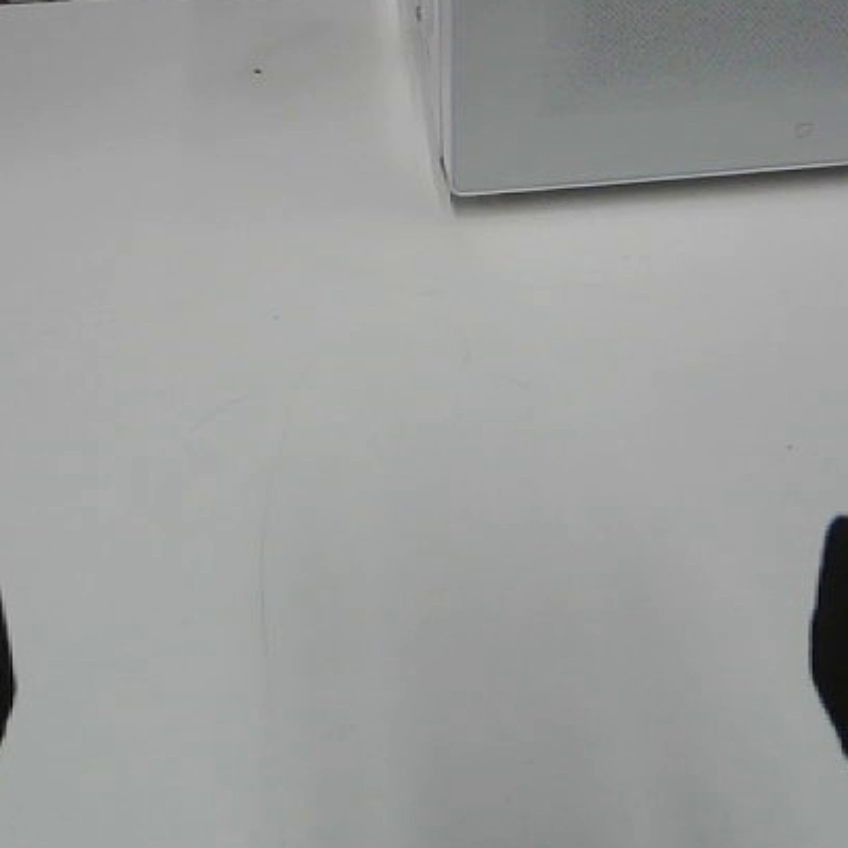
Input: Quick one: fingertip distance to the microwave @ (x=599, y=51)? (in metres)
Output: approximately 0.420 metres
